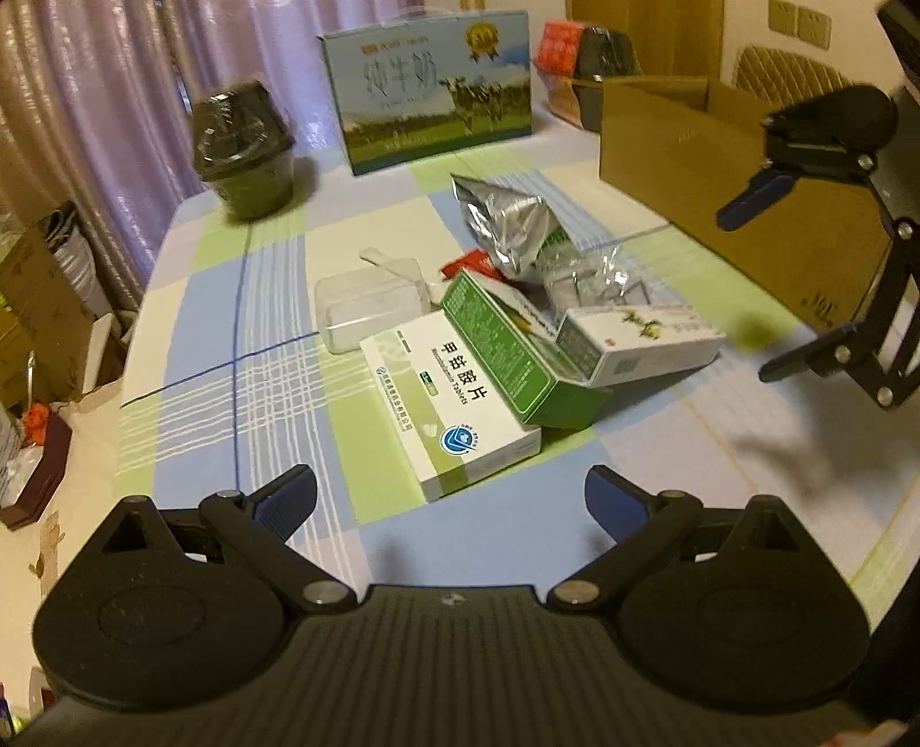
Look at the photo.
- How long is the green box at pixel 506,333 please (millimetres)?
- 124 mm
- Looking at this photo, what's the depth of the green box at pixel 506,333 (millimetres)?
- 237 mm
